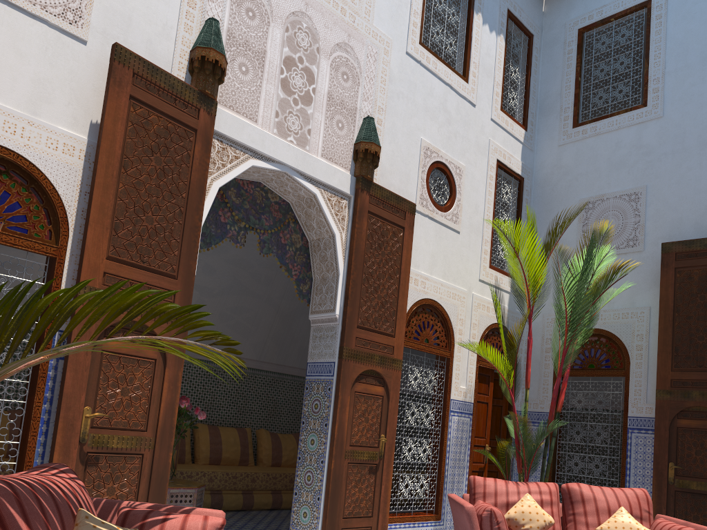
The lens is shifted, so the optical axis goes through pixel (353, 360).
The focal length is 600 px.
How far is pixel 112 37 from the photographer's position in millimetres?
2863

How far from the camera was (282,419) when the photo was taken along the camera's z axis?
254 inches

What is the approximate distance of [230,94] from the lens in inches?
131

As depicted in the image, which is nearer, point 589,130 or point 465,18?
point 465,18

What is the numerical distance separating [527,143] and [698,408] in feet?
9.22

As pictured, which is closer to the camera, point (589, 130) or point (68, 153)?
point (68, 153)

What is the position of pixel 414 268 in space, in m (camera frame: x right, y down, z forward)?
(0.45, -0.67, 4.42)

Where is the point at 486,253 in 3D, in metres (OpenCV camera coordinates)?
(1.12, -0.90, 5.09)

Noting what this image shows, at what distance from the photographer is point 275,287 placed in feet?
21.0

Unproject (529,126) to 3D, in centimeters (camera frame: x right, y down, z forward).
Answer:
(163, -218, 563)

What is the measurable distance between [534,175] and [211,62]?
11.6ft

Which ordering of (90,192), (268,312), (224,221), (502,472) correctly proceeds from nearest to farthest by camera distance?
(90,192) < (224,221) < (502,472) < (268,312)

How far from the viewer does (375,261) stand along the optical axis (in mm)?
4037

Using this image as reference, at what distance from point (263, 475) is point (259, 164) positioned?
294 cm

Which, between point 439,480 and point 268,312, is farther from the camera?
point 268,312

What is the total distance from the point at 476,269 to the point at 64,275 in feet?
10.7

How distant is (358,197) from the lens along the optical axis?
3921 mm

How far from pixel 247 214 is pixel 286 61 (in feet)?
3.02

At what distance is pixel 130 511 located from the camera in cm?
204

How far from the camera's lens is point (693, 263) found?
4475mm

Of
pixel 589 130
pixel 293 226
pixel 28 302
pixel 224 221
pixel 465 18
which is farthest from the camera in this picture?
pixel 589 130

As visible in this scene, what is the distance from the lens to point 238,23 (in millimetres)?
3361

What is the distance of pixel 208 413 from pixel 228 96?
3262 millimetres
